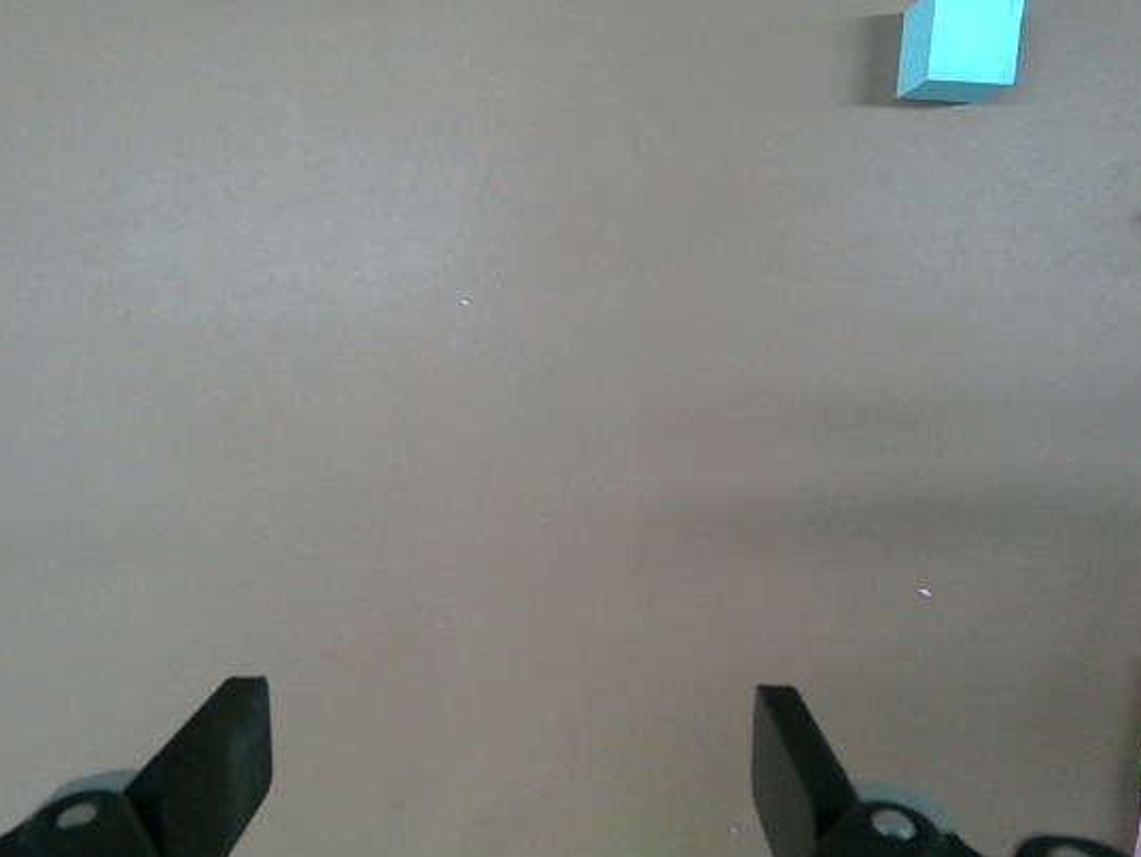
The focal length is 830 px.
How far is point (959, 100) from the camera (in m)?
0.598
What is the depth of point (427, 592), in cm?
67.4
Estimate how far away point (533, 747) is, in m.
0.692
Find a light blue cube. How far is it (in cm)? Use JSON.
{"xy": [961, 35], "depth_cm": 54.8}
